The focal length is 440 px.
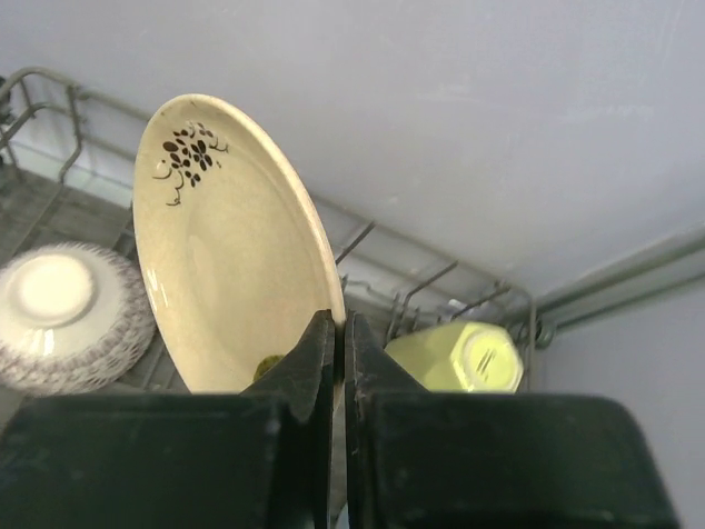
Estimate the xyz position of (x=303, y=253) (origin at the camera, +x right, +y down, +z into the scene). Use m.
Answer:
(-0.018, -0.004, 0.164)

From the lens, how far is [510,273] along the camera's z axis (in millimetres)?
399

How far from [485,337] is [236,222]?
20.5 centimetres

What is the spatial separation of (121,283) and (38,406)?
11.68 inches

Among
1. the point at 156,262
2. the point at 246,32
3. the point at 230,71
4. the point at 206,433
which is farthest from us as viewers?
the point at 230,71

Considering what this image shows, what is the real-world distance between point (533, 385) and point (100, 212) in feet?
1.336

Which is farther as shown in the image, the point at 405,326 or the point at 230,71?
the point at 405,326

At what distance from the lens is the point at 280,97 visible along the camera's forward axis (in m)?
0.280

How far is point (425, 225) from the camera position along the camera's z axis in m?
0.364

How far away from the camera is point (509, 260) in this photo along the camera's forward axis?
1.257 feet

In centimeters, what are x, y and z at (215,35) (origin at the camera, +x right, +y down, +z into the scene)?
(-7.9, -13.2, 25.0)

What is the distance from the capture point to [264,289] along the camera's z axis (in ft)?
0.609

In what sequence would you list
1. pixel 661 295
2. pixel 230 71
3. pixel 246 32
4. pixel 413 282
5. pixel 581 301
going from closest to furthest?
pixel 246 32 → pixel 230 71 → pixel 661 295 → pixel 581 301 → pixel 413 282

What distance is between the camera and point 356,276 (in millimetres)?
428

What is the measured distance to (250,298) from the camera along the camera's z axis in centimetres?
19.3

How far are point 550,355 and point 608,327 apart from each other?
5.9cm

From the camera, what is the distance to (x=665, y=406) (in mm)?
292

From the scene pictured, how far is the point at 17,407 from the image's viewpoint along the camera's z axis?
291mm

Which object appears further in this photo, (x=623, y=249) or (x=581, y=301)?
(x=581, y=301)

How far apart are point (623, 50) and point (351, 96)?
0.472ft

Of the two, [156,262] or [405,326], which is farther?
[405,326]

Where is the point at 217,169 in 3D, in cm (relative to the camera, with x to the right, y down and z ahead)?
(-5.7, -4.0, 18.4)

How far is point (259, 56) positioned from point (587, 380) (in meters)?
0.342
